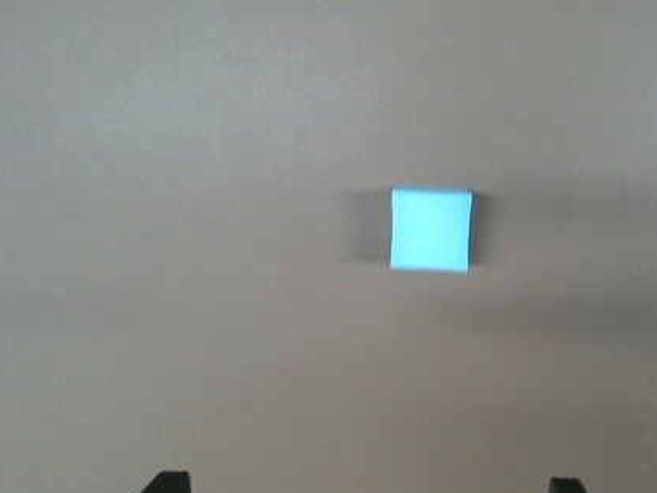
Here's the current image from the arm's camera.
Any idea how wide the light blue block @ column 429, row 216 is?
2.3 in
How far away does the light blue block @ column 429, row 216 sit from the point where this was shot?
18.3 in
